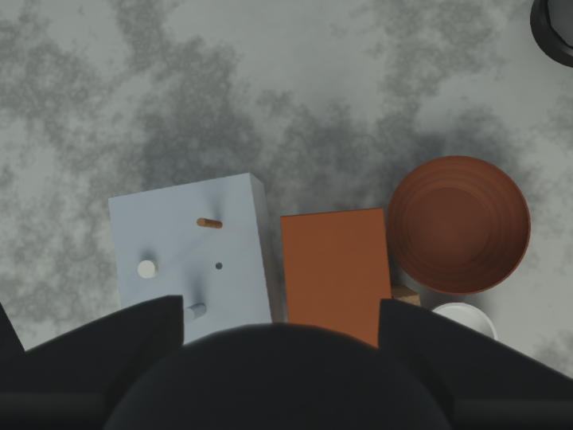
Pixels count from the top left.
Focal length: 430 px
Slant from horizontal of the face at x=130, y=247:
0 degrees
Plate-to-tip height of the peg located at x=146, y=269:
7 mm
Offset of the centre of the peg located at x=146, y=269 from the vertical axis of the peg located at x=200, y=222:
64 mm
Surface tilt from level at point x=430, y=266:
38 degrees
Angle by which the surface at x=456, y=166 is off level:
53 degrees
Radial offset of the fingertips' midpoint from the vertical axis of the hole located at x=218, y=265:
72 mm
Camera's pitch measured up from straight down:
8 degrees
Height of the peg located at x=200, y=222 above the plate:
45 mm
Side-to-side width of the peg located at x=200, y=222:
6 mm
